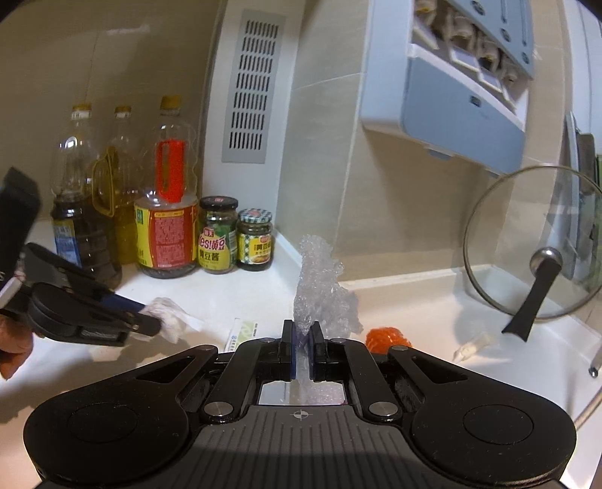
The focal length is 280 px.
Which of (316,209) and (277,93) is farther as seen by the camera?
(277,93)

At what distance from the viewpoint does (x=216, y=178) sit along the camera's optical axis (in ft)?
1.55

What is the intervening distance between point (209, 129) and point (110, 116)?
0.629ft

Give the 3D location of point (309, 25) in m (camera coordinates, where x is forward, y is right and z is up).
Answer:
(0.368, 0.019, 0.416)

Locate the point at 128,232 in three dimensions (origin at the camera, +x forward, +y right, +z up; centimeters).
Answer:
(41.7, -29.1, 4.8)

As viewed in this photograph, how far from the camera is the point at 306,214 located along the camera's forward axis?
1.371 ft

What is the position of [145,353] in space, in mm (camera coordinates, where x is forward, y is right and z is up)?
(279, -178, -107)

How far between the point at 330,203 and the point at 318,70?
217 millimetres

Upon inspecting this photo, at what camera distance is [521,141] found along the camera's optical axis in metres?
0.32

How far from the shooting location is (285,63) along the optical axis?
1.378ft

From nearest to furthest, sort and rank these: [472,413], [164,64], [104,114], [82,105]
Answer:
[472,413]
[82,105]
[104,114]
[164,64]

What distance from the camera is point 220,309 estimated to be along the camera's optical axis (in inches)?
15.12

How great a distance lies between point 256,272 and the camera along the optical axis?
500mm

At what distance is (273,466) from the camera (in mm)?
41

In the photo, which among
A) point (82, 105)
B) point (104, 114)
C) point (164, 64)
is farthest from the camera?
point (164, 64)

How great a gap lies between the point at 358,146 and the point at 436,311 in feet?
1.04

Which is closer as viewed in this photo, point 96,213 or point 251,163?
point 96,213

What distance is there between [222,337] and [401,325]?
260 mm

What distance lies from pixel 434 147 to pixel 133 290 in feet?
1.49

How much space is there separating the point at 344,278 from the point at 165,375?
1.060ft

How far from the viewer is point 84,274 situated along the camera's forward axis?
21.3 centimetres

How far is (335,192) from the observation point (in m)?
0.34

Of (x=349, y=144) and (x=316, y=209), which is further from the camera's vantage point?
(x=316, y=209)
